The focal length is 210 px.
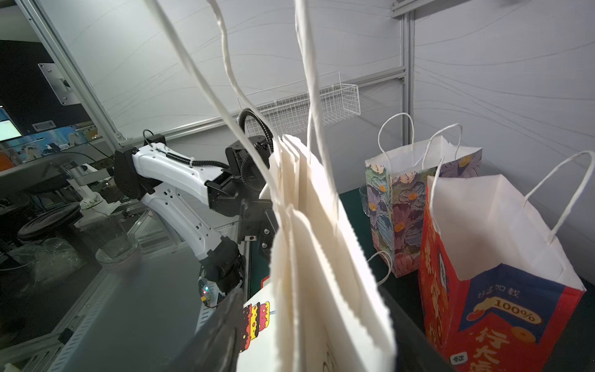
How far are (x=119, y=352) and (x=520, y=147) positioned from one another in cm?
110.0

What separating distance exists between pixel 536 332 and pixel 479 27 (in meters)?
0.63

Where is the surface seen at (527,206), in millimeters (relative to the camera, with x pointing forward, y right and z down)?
(300, 321, 34)

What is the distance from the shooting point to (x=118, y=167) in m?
0.43

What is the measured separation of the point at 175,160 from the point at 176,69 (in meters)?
0.37

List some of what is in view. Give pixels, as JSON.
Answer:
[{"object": "white cartoon-printed paper bag", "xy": [321, 258]}]

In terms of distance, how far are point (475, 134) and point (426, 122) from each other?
196 millimetres

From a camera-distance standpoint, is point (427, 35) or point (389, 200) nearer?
point (389, 200)

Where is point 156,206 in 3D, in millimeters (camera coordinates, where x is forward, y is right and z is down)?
(470, -334, 53)

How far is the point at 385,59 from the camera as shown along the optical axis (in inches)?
30.06

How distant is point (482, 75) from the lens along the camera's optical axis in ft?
1.82

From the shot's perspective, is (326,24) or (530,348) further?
(326,24)

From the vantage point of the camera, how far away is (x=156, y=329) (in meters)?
0.54

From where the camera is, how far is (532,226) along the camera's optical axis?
0.918 ft

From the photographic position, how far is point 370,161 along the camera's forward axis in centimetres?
50.6

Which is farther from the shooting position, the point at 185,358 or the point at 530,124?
the point at 530,124

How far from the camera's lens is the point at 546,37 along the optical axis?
425 mm

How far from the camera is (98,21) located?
0.56m
